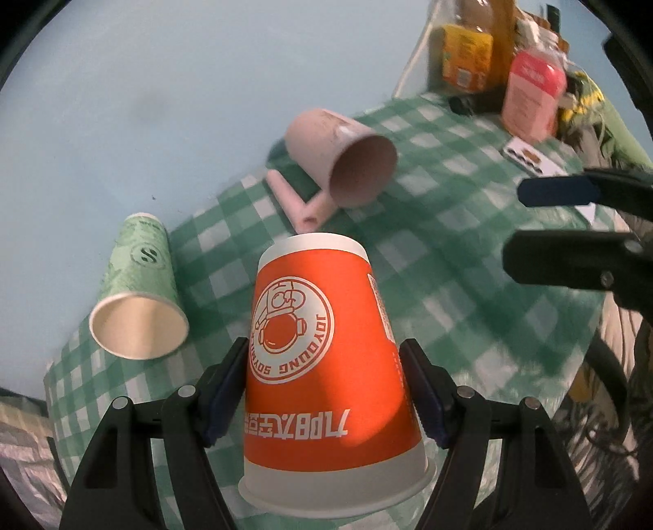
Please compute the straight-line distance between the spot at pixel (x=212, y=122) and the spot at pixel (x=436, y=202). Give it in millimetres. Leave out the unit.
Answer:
244
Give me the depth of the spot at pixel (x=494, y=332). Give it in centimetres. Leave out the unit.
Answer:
15.3
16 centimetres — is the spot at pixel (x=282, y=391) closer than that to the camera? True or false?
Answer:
true
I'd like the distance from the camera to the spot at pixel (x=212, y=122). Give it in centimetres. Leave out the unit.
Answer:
21.2
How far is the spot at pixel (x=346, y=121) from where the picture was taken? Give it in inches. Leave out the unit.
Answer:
7.3
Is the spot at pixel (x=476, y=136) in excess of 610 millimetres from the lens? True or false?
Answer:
false
